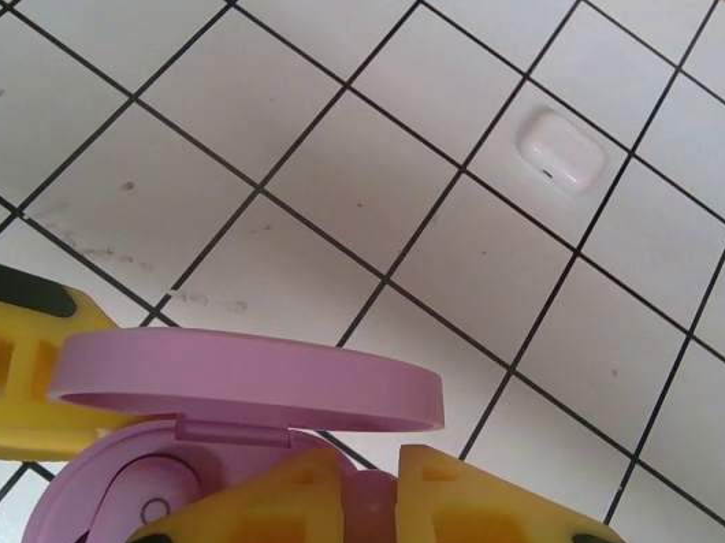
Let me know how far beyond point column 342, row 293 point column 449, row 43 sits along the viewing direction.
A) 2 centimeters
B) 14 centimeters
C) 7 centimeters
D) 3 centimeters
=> C) 7 centimeters
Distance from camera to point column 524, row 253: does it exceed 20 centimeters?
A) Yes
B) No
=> A) Yes
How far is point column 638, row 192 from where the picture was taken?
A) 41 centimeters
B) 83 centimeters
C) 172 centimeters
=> A) 41 centimeters
